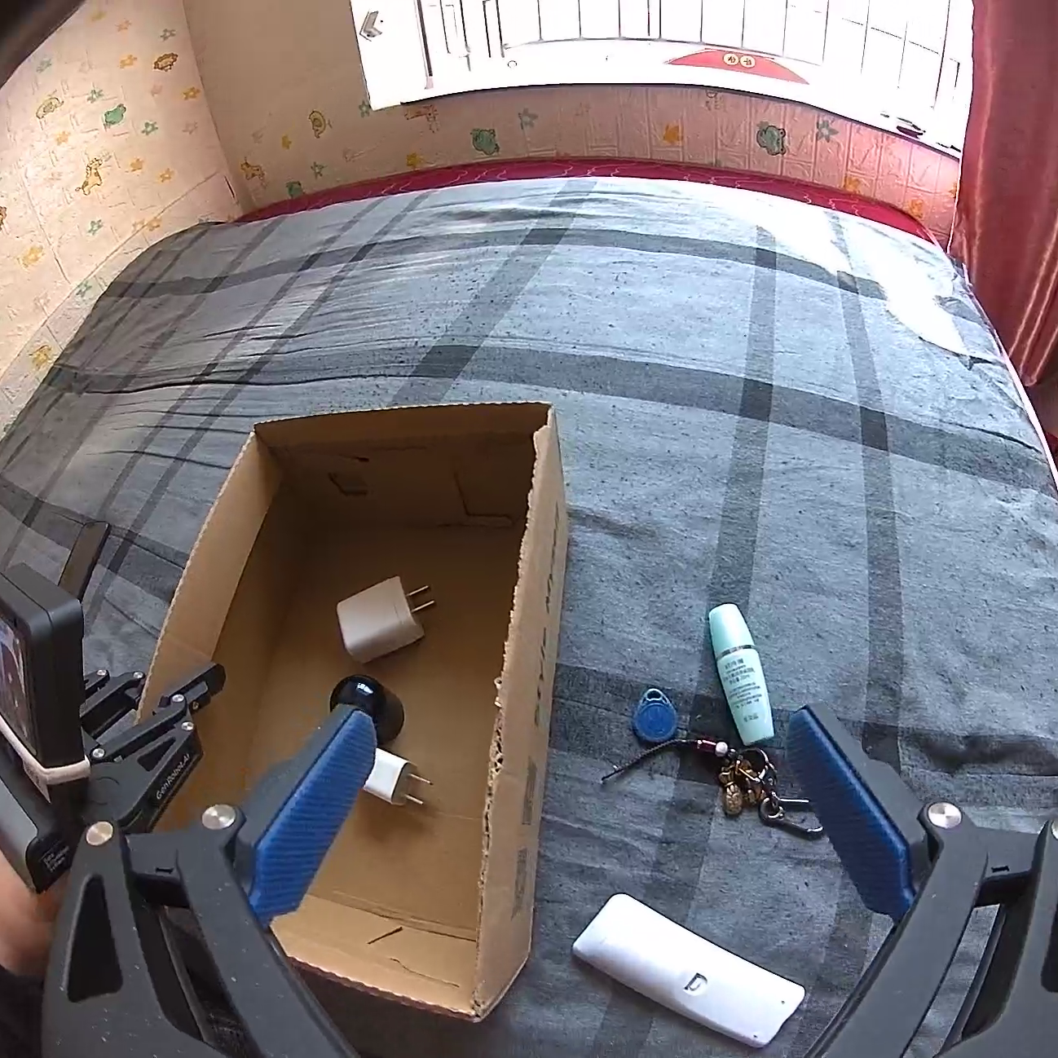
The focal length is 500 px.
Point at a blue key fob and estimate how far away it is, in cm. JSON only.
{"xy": [654, 716], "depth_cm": 28.3}
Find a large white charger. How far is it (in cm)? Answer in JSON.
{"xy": [377, 621], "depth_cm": 29.8}
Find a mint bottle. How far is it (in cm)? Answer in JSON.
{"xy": [741, 670], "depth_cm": 27.6}
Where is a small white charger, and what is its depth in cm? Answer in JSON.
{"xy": [390, 777], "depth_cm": 24.8}
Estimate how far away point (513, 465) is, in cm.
30.5
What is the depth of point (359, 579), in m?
0.34
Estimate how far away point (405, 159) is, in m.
0.97
